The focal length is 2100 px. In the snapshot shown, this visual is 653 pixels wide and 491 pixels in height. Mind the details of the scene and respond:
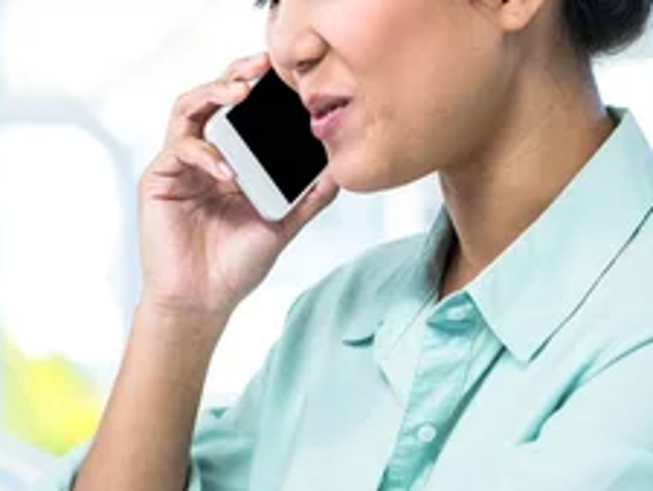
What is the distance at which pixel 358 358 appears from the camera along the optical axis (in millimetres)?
1223

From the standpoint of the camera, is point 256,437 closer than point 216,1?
Yes

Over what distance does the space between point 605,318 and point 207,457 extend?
0.35 m

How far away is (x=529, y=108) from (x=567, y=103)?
26 mm

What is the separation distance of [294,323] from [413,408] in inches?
7.1

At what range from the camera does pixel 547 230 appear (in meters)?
1.12

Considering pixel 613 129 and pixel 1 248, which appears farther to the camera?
pixel 1 248

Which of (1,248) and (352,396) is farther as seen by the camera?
(1,248)

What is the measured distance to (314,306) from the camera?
1.30m

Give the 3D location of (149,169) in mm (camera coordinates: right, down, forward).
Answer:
(-112, -48, 1331)

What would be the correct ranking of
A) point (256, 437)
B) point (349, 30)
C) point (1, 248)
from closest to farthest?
point (349, 30)
point (256, 437)
point (1, 248)

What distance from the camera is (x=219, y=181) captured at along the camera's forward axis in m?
1.34

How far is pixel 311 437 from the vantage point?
1204mm

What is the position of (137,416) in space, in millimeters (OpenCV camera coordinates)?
(-113, 103, 1260)

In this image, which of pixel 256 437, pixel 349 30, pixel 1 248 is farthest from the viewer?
pixel 1 248

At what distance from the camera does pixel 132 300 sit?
1.82 metres

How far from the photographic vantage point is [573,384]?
41.2 inches

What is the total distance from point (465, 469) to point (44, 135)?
3.21 meters

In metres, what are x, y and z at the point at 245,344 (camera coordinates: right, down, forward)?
(-0.16, 0.20, 4.17)

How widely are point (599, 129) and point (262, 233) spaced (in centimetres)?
25

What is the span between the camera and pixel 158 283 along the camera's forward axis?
1.31m

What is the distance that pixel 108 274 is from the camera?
4285 millimetres

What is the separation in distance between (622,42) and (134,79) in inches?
121
